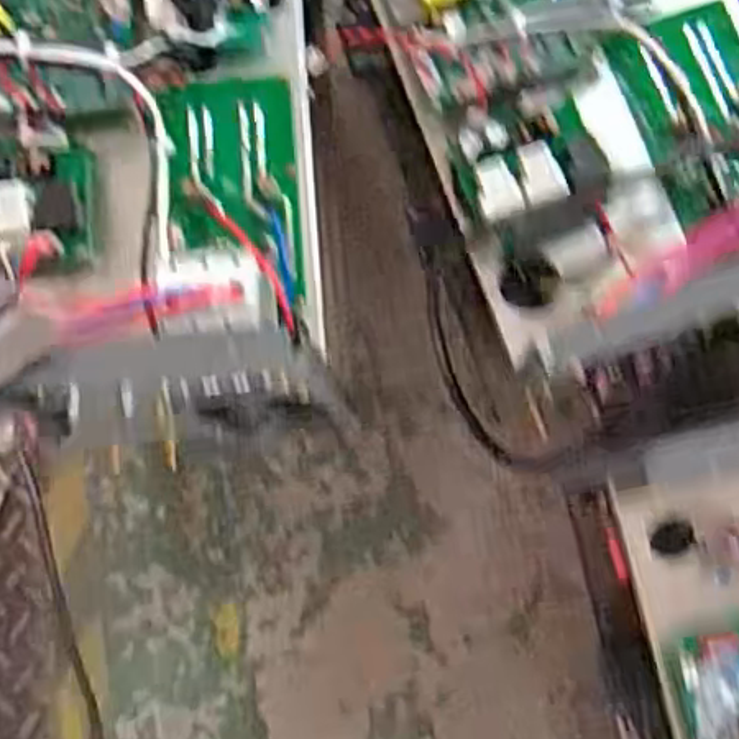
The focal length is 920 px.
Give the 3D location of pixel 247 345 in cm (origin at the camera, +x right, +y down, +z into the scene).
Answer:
(-6.6, -1.4, 50.9)

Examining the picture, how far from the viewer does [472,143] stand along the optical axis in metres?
0.59

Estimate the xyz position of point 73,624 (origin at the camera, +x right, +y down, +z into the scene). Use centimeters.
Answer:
(-27.9, 23.9, 91.8)

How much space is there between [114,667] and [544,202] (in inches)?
24.26

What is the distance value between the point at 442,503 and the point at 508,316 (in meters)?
0.33

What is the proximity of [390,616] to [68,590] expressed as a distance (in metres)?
0.31

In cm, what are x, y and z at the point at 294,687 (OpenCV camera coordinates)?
(-6.8, 29.4, 89.5)

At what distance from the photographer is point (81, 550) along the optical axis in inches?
36.53

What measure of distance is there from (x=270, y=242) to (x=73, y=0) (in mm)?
219

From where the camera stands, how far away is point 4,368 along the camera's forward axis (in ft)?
1.49

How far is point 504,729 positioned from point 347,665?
0.512ft

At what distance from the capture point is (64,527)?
0.93 meters

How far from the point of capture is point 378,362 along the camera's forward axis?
914mm

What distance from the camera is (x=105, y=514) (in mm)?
932

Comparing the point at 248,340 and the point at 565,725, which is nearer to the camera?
the point at 248,340

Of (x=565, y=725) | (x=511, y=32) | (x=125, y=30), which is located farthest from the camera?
(x=565, y=725)

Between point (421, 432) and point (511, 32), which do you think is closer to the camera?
point (511, 32)

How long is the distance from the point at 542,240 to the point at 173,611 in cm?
53.9

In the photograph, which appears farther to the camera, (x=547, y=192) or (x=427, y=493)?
(x=427, y=493)

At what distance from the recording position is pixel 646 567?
1.991 ft

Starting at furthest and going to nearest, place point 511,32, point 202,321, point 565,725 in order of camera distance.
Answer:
point 565,725 > point 511,32 > point 202,321

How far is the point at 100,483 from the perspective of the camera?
0.93 m

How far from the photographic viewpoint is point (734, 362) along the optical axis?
2.248 ft
